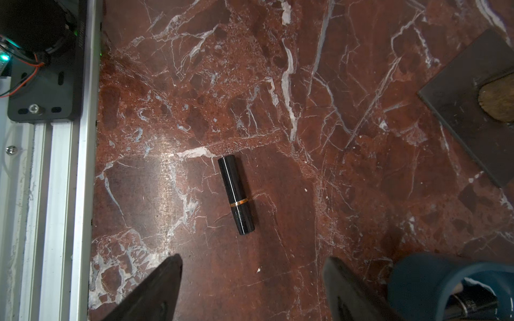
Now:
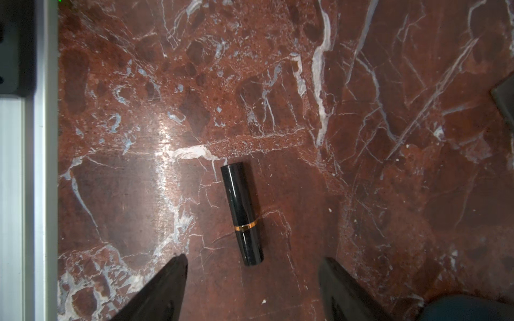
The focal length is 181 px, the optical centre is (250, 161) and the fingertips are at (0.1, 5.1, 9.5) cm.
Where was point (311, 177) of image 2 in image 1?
[288, 165]
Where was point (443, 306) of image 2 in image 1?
[411, 266]
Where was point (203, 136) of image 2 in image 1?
[204, 140]
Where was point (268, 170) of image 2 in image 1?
[255, 162]
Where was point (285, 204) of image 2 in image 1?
[270, 188]
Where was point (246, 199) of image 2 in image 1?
[238, 182]
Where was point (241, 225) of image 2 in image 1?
[235, 202]
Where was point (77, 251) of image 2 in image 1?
[107, 236]
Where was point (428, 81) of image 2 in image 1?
[369, 89]
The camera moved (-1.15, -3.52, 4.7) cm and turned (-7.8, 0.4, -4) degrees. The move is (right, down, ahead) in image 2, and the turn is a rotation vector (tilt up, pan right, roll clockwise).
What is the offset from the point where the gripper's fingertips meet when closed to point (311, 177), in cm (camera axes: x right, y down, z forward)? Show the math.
In image 1: (288, 165)
Lens distortion: small
Corrected for the turn = (288, 165) rotated by (7.8, -0.4, 4) degrees = (287, 143)
Shift in y = 143 - 177 = -34 px
Pixels from centre = 143 - 161 = -18 px
Depth = (focal length * move down - pixels from centre * move ahead) / shift = (181 * (-3.52) - (-18) * 4.7) / (-34) = (-637.12 - (-84.6)) / (-34) = -552.52 / (-34) = 16.3 cm
Right of the camera = (x - centre x) * depth / focal length = (311 - 250) * 16.3 / 181 = 5.5 cm
Down from the camera = (y - centre y) * depth / focal length = (177 - 161) * 16.3 / 181 = 1.4 cm
Offset = (right, down, depth) - fingertips = (5.5, 1.4, 16.3) - (0.1, 5.1, 9.5) = (5.4, -3.7, 6.8) cm
Between the fingers? no
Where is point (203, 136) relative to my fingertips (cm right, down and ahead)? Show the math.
In image 1: (204, 140)
Lens distortion: small
Corrected for the turn = (204, 140) rotated by (7.8, -0.4, 4) degrees = (204, 111)
Shift in y = 111 - 136 = -25 px
Pixels from centre = 111 - 161 = -50 px
Depth = (focal length * move down - pixels from centre * move ahead) / shift = (181 * (-3.52) - (-50) * 4.7) / (-25) = (-637.12 - (-235)) / (-25) = -402.12 / (-25) = 16.1 cm
Right of the camera = (x - centre x) * depth / focal length = (203 - 250) * 16.1 / 181 = -4.2 cm
Down from the camera = (y - centre y) * depth / focal length = (136 - 161) * 16.1 / 181 = -2.2 cm
Offset = (right, down, depth) - fingertips = (-4.2, -2.2, 16.1) - (0.1, 5.1, 9.5) = (-4.3, -7.3, 6.6) cm
Between the fingers? no
